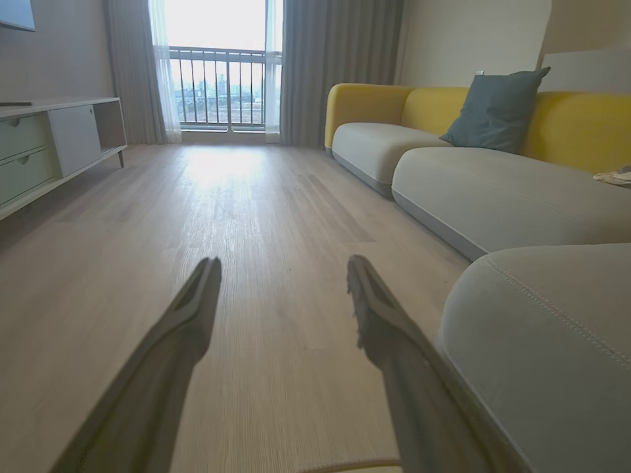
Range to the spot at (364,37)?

The spot at (364,37) sits about 125 inches away.

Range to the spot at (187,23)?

The spot at (187,23) sits about 112 inches away.

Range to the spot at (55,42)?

The spot at (55,42) sits about 71 inches away.

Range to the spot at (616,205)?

The spot at (616,205) sits about 35 inches away.

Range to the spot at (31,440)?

The spot at (31,440) sits about 22 inches away.

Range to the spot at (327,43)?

The spot at (327,43) sits about 123 inches away.

